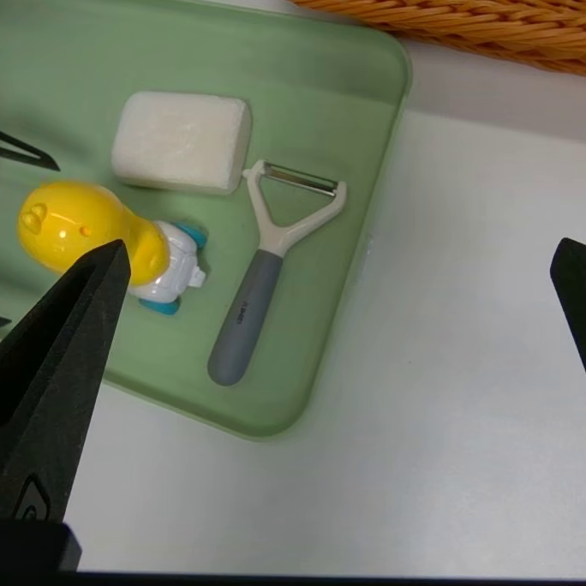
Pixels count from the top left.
Along the viewing direction, how far away is the yellow duck toy? (Unit: inches) A rough figure will do. Close to 10in.
Could you check which is nearer to the camera, the green tray or the white block? The white block is nearer.
2in of clearance, enough for the white block? Write 1 for yes and 0 for no. 0
What is the distance between the camera and the peeler? (Unit: inches) A rough figure will do. It's roughly 13in from the lens.
